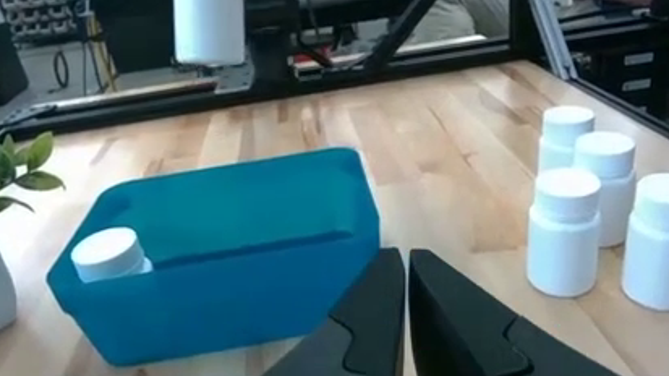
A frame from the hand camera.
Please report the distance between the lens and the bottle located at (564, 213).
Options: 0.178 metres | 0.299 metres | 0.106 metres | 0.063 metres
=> 0.299 metres
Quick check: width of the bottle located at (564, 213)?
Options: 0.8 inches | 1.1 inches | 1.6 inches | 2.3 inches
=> 1.6 inches
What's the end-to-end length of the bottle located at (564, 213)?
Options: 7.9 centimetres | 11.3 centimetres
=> 7.9 centimetres
